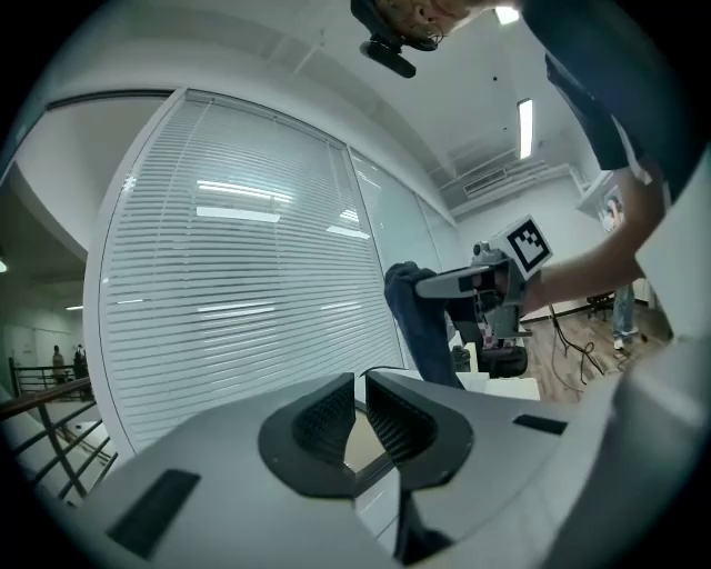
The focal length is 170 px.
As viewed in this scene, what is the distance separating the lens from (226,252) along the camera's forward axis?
0.422 m

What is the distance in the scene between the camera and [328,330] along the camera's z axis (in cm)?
61.7

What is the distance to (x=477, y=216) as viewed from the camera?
293.6cm

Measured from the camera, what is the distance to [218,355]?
1.133 feet

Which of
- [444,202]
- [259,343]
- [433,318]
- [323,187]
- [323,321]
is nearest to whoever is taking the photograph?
[433,318]

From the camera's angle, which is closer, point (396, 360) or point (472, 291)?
point (472, 291)

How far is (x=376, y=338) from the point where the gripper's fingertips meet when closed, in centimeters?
70.1

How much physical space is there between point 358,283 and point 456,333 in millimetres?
927

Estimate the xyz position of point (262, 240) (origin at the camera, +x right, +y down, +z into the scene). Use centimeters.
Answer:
(-32.4, -15.6, 51.5)

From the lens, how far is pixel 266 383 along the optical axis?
41.2 cm

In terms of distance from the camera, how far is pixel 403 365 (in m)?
0.857

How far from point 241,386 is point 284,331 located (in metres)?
0.206

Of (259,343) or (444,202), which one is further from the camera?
(444,202)

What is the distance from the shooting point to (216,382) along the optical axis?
318mm

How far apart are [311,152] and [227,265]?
81.0 centimetres

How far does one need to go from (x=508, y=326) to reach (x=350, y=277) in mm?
641

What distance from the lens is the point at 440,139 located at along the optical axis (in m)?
1.879

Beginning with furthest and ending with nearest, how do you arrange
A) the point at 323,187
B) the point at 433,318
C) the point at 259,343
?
the point at 323,187 > the point at 259,343 > the point at 433,318

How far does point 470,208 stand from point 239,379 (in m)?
4.033

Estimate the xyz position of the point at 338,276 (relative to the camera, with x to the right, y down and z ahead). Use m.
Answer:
(-0.085, -0.044, 0.719)

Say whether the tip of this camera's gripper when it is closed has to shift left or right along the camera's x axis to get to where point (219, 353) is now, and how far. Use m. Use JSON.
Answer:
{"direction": "left", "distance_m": 0.372}

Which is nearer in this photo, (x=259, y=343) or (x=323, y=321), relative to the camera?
(x=259, y=343)

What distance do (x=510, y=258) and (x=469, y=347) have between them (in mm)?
1206

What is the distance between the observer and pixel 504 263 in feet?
0.535

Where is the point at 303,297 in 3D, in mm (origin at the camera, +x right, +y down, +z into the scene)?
(-193, 39, 581)

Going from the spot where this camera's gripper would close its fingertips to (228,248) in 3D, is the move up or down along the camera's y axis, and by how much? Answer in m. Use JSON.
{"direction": "up", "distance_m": 0.169}

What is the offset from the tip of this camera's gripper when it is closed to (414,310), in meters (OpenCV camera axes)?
(0.069, -0.020, 0.110)
